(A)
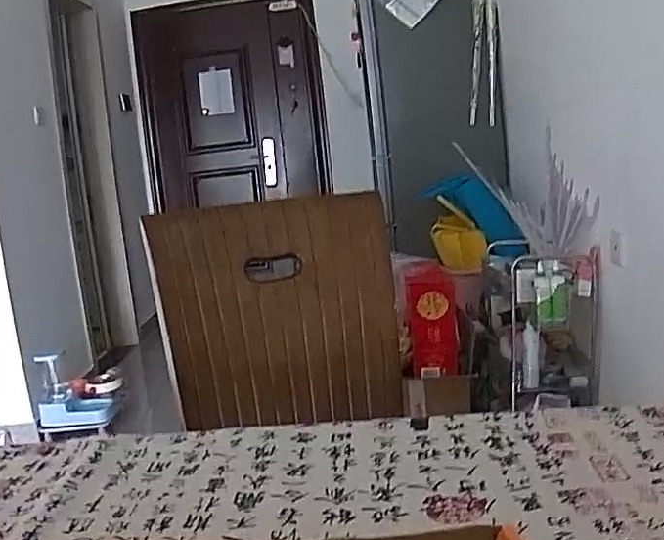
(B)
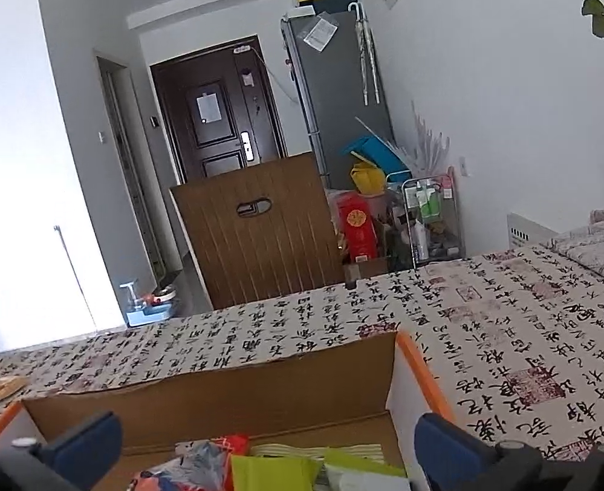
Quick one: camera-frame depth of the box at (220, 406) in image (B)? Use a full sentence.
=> From the lens, the box at (220, 406) in image (B) is about 0.32 meters away.
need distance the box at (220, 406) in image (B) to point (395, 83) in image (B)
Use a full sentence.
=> The real-world distance between the box at (220, 406) in image (B) and point (395, 83) in image (B) is approximately 2.59 meters.
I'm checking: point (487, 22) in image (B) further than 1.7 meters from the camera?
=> no
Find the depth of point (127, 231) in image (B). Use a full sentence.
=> From the lens, point (127, 231) in image (B) is about 3.15 meters away.
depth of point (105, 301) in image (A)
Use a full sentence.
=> As far as I can tell, point (105, 301) in image (A) is 3.88 meters from the camera.
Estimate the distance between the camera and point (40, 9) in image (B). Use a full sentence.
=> The camera sees point (40, 9) in image (B) at a depth of 2.25 meters.
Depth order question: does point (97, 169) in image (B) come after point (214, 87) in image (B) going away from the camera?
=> no
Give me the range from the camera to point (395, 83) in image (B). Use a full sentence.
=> The distance between the camera and point (395, 83) in image (B) comes out to 2.57 meters.
